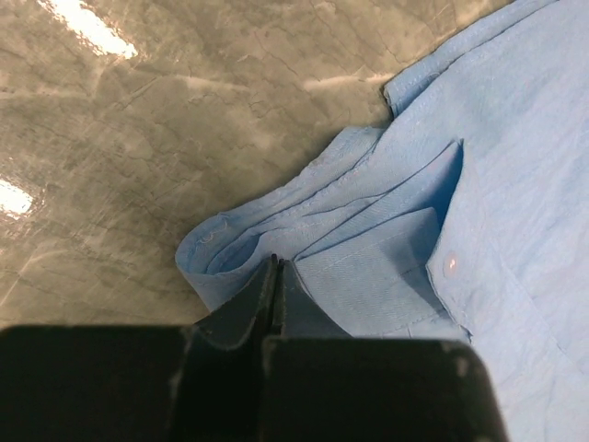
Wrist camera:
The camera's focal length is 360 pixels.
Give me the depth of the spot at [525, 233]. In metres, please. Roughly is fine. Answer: 0.22 m
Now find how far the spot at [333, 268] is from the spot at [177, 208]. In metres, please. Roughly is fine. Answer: 0.07 m
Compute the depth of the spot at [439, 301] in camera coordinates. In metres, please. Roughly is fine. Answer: 0.19 m
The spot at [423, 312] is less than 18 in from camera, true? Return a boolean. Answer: true
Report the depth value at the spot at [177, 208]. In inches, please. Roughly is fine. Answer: 5 in
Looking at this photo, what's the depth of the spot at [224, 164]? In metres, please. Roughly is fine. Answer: 0.13 m
